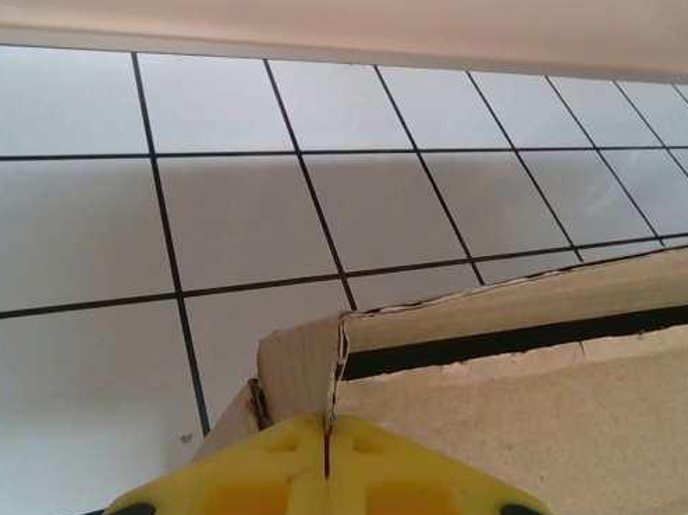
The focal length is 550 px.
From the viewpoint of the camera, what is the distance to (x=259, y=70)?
1.367 feet

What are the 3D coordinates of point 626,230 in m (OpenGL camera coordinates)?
(0.233, 0.023, -0.467)

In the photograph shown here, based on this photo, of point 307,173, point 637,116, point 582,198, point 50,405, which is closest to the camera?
point 50,405

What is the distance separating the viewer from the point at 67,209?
0.982 feet

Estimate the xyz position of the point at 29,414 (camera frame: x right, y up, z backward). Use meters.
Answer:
(-0.141, -0.070, -0.240)

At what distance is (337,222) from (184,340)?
13.0 cm

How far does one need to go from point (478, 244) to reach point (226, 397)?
0.212 m

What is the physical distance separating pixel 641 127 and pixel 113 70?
50.3cm

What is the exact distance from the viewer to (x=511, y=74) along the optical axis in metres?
0.542

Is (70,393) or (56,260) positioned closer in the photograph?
(70,393)

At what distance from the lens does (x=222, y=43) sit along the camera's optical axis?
42.4cm

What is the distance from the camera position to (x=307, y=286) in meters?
0.328

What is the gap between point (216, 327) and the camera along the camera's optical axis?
0.963 ft

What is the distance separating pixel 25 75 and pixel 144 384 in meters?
0.220

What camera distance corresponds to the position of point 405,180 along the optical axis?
1.337ft

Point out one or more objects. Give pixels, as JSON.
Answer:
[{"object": "cardboard", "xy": [538, 409]}]

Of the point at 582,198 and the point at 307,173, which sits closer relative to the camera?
the point at 307,173

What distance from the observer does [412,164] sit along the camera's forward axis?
41.9cm
